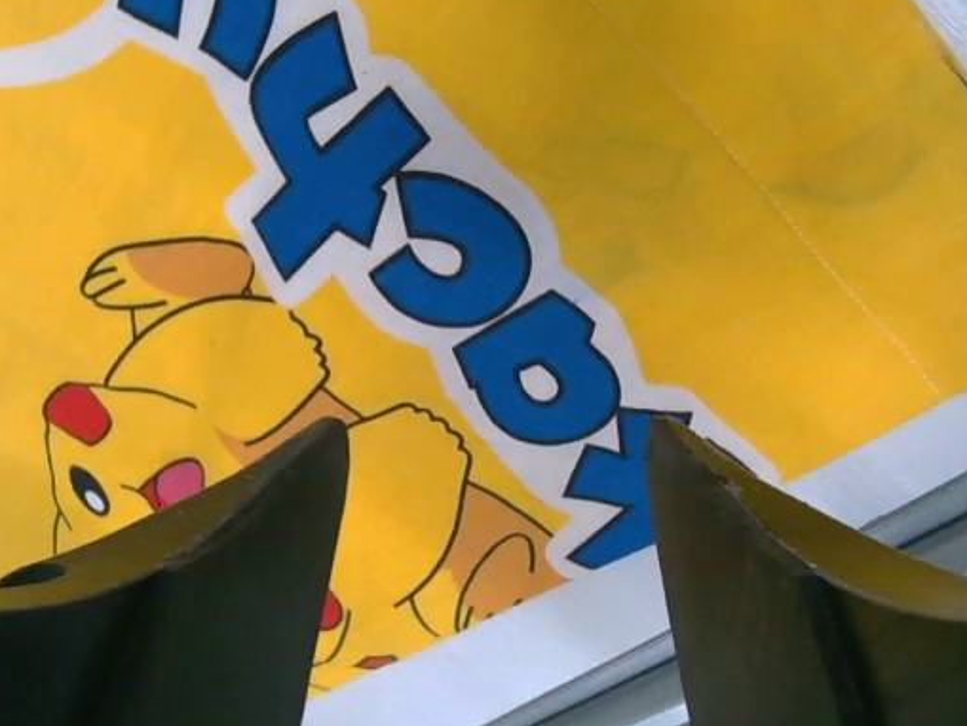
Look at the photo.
Forward distance along the gripper's axis, fingertips to the blue lettering at (373, 204)? (in inches) No need to be exact. Say it as you would aloud.
Three inches
